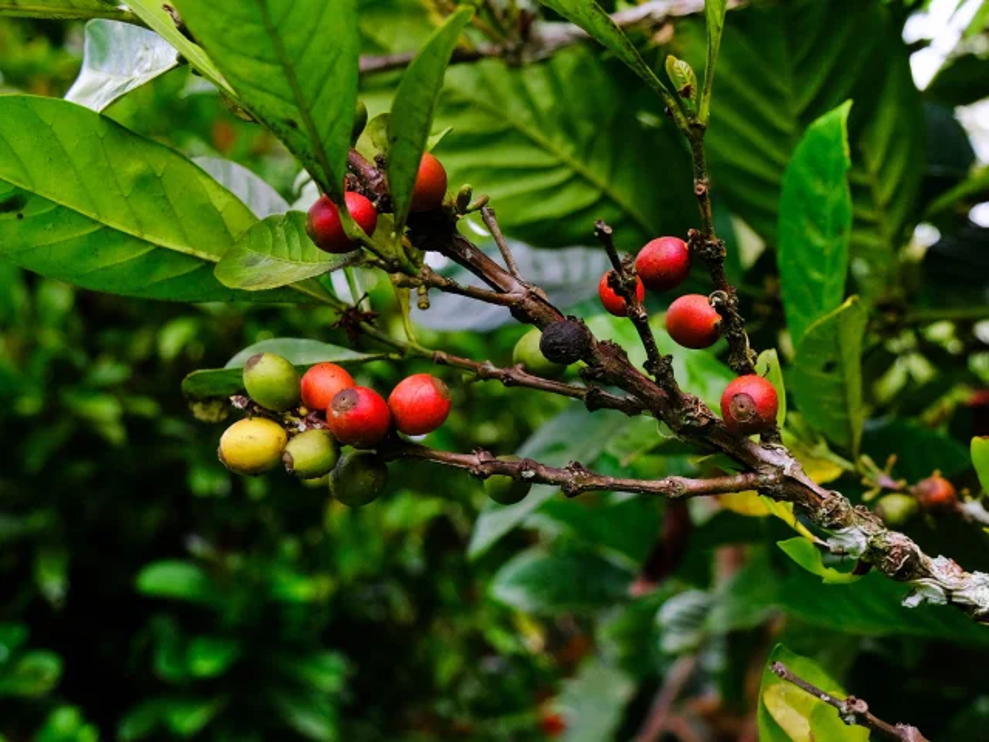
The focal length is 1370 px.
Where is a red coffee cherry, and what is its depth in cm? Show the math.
Pixel: (333, 224)
Endpoints: (309, 235), (373, 207)
Span in pixels = √((373 − 309)² + (235 − 207)²) = 70 px
Real span ≈ 1.5 cm
Depth = focal length × real span / span in pixels = 1370 × 1.5 / 70 = 29.4 cm
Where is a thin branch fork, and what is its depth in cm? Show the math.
Pixel: (572, 475)
Endpoints: (384, 453), (764, 481)
Span in pixels = √((764 − 384)² + (481 − 453)²) = 381 px
Real span ≈ 8.5 cm
Depth = focal length × real span / span in pixels = 1370 × 8.5 / 381 = 30.6 cm
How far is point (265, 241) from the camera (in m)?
0.317
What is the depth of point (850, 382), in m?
0.377
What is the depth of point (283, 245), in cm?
31.9
